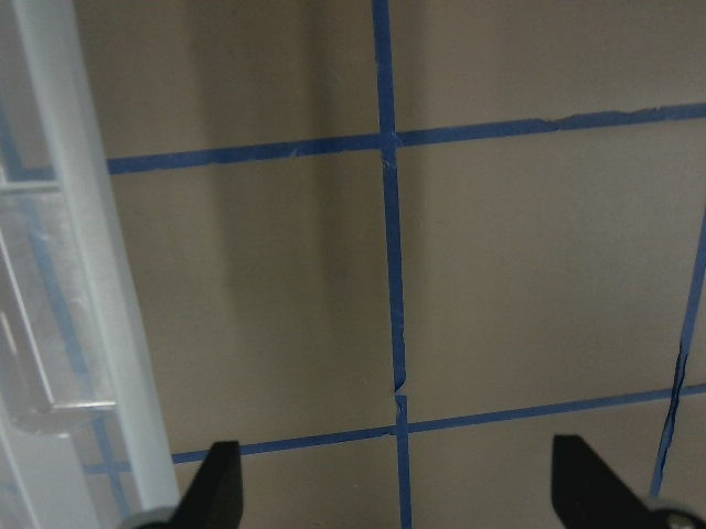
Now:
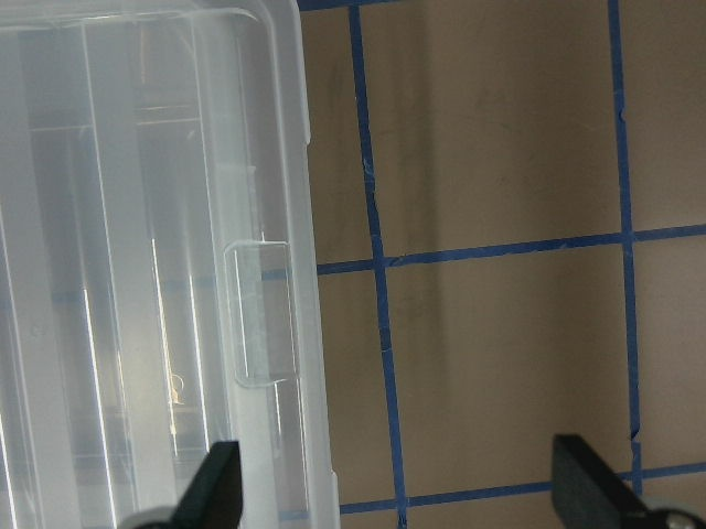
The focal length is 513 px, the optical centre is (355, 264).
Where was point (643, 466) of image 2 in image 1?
[409, 420]
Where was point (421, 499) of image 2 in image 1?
hidden
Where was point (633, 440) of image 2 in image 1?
[397, 392]
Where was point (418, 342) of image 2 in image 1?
hidden
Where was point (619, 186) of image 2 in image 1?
[375, 62]
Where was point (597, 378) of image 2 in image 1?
[350, 325]
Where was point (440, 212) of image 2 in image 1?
[98, 99]
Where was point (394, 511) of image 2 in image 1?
[107, 475]
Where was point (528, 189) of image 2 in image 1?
[234, 63]
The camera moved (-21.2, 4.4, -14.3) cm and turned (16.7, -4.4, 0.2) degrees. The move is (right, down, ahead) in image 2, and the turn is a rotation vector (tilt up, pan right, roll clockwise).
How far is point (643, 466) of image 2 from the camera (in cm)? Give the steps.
Match in image 1: (409, 420)
Lens distortion: small
Without the rotation = (409, 420) rotated by (-16.7, 4.4, -0.2) degrees = (462, 608)
Disparity in x = 462 − 643 = -181 px
Pixels from centre = 462 − 355 = 107 px
Depth = (focal length × move right − pixels from centre × move ahead) ÷ disparity = (513 × (-21.2) − 107 × (-14.3)) ÷ (-181) = (-10875.6 − (-1530.1)) ÷ (-181) = -9345.5 ÷ (-181) = 51.6 cm
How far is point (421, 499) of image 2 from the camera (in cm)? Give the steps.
Match in image 1: hidden, so can't triangulate
Depth ≈ 51.2 cm
